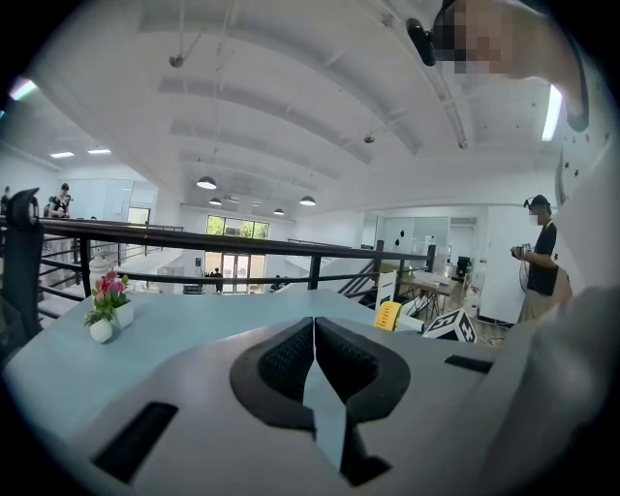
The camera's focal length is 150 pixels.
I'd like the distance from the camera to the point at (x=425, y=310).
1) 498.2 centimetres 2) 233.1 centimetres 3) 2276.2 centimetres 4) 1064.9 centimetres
2
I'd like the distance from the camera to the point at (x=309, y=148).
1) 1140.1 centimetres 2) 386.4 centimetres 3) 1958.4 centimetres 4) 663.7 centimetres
2
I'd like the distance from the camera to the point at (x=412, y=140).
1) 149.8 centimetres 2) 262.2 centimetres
2
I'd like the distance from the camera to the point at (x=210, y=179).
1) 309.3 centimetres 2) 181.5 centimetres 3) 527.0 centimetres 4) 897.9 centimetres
1
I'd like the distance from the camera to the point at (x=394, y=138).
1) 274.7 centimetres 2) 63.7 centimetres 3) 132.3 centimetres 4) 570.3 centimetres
1
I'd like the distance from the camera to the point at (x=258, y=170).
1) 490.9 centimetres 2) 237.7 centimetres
1
